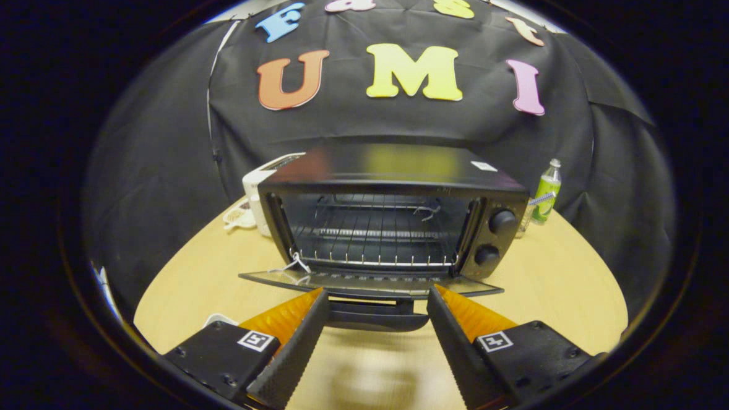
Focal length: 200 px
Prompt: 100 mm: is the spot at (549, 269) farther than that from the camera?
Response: Yes

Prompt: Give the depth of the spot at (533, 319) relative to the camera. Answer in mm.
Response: 150 mm

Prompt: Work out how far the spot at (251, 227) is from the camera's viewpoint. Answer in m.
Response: 0.45 m

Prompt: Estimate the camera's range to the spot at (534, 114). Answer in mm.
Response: 478 mm

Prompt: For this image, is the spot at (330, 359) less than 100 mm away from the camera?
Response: No

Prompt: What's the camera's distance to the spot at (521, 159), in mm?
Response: 567 mm

